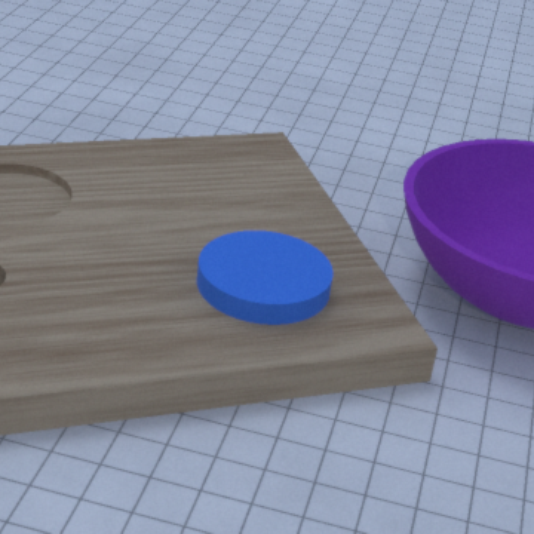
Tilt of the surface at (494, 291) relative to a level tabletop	64°
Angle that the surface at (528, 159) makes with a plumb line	17°
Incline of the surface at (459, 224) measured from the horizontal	45°
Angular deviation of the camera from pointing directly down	58°
